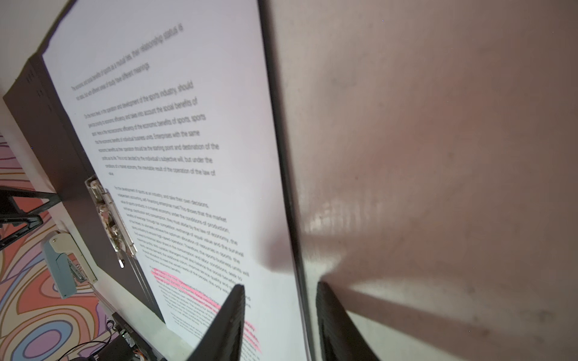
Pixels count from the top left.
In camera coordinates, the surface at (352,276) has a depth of 8.4 cm.
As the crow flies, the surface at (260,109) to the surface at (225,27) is 2.8 cm.
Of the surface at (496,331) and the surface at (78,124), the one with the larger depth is the surface at (78,124).
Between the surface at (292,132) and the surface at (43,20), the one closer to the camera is the surface at (292,132).
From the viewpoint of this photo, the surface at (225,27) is 7.1 cm away.
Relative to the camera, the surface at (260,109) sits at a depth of 7.6 cm.
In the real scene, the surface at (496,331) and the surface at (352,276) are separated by 4.3 cm, point to point.
